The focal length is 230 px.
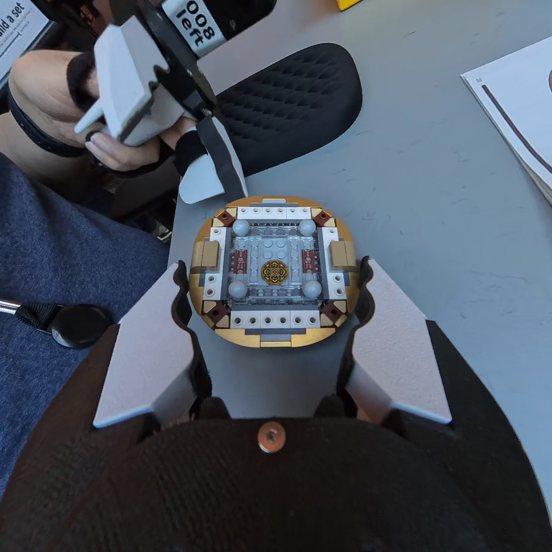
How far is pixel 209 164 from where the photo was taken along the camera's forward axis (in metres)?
0.19

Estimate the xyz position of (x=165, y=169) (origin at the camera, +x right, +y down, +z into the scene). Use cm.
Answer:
(-17.8, -17.2, 37.3)

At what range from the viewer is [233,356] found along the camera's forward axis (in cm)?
16.3

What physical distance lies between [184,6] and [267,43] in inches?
7.07

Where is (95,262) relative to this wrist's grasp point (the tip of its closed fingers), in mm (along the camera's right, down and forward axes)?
(-155, 2, 48)

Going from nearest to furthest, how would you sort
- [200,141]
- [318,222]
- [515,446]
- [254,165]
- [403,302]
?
[515,446]
[403,302]
[318,222]
[200,141]
[254,165]

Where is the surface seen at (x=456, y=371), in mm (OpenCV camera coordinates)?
(53, 28, 68)

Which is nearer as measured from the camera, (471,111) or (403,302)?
(403,302)

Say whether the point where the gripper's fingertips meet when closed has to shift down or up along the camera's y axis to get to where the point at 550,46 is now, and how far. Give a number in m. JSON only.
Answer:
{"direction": "up", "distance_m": 0.138}

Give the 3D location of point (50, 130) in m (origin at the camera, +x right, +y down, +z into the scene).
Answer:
(-0.203, -0.131, 0.208)

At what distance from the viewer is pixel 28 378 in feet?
0.49

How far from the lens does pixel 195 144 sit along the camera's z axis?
0.19 meters

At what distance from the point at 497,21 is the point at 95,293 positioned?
0.38m

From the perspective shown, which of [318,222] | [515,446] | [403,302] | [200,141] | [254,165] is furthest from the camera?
[254,165]

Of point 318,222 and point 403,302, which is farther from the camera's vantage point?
point 318,222

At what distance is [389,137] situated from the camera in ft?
0.58

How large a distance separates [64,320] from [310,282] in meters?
0.17

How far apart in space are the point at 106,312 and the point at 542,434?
0.26m

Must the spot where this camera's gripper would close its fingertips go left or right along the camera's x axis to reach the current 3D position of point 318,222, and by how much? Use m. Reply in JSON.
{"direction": "right", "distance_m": 0.028}

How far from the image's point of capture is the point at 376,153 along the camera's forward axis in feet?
0.58

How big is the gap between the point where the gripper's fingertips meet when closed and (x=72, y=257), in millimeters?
172

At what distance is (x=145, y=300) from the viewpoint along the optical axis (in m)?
0.10

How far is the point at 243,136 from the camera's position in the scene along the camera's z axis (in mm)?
217

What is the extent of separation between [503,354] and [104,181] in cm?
49.4

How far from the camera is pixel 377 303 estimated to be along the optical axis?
94 mm

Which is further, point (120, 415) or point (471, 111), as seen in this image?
point (471, 111)
